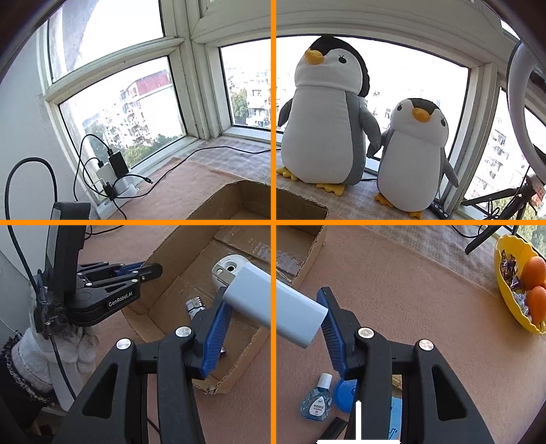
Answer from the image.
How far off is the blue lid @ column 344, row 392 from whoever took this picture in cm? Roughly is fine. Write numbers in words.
sixteen centimetres
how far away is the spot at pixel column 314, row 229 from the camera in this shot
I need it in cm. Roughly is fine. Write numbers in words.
thirty-one centimetres
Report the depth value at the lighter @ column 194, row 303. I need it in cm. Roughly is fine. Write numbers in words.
twenty-four centimetres
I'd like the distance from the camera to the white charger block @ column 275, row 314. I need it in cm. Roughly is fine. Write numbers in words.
nine centimetres
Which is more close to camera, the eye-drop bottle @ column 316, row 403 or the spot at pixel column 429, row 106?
the eye-drop bottle @ column 316, row 403
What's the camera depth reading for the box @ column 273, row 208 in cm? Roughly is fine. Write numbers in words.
thirty-three centimetres
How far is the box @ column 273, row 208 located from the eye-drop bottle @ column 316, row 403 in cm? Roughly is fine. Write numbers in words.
twenty-eight centimetres
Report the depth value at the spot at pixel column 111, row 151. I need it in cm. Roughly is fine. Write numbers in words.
thirty-eight centimetres
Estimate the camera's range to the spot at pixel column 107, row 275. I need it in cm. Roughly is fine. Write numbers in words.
nineteen centimetres
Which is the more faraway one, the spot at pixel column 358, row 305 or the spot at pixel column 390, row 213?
the spot at pixel column 390, row 213
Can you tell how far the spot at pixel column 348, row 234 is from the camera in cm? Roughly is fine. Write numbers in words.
thirty-two centimetres
